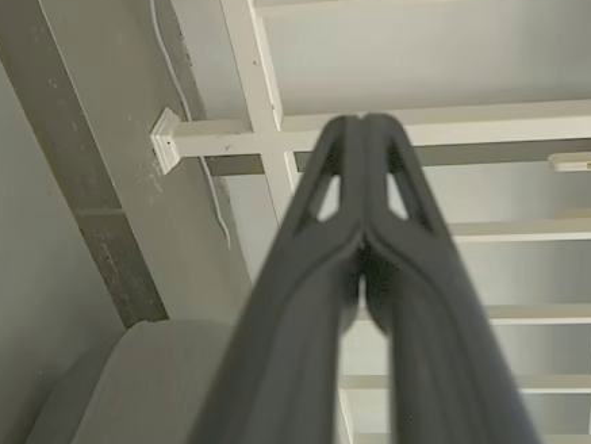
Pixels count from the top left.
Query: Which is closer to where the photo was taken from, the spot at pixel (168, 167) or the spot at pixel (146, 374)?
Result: The spot at pixel (146, 374).
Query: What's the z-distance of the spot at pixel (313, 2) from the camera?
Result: 79.3cm.
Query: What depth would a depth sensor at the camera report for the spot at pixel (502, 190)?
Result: 116.8cm.
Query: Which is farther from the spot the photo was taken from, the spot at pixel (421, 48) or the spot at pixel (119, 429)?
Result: The spot at pixel (421, 48).
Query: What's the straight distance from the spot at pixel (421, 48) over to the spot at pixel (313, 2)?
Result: 34.2cm.
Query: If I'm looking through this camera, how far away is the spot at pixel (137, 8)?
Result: 90.7cm.
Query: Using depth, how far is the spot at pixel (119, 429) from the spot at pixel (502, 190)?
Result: 75.1cm.
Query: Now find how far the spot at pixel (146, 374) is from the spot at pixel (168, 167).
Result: 33.5cm.
